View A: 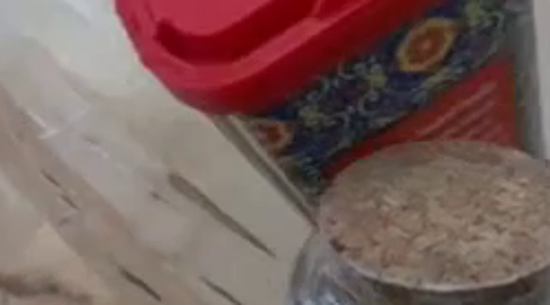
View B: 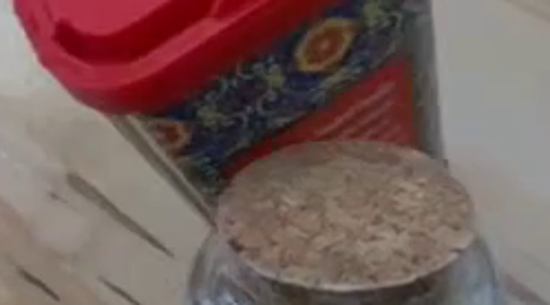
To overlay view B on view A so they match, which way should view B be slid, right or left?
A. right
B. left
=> A. right
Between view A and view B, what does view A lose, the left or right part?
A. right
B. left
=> A. right
